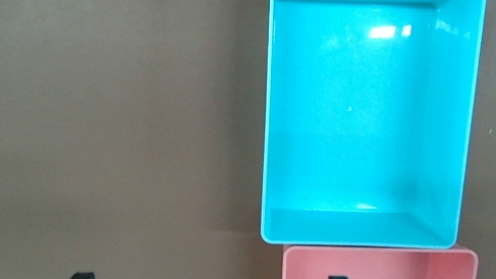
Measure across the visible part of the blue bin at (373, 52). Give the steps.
Real span ≈ 25.6 cm
Edges: (267, 105), (471, 113)
Span in pixels = √((471 - 267)² + (113 - 105)²) = 204 px
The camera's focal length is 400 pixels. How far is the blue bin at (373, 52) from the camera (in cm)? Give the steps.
Depth = focal length × real span / span in pixels = 400 × 25.6 / 204 = 50.2 cm
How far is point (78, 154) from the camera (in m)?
0.578
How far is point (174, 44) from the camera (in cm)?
55.2
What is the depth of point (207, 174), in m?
0.578
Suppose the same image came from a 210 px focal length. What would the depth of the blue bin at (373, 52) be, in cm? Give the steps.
Depth = focal length × real span / span in pixels = 210 × 25.6 / 204 = 26.4 cm
